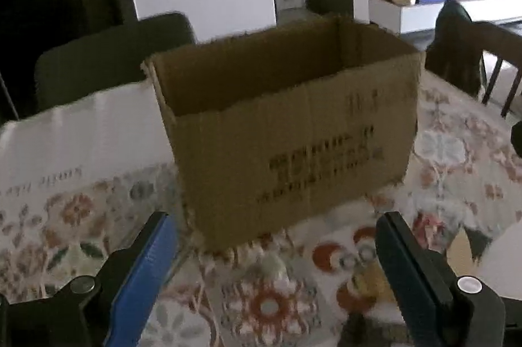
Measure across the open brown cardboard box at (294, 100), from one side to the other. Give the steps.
True size ~ 20.7 cm
Opposite edges: (274, 27), (325, 212)
Size in pixels = sqrt((325 - 274)**2 + (212 - 27)**2) = 192 px
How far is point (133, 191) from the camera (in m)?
0.394
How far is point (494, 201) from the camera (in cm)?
32.1
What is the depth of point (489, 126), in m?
0.430
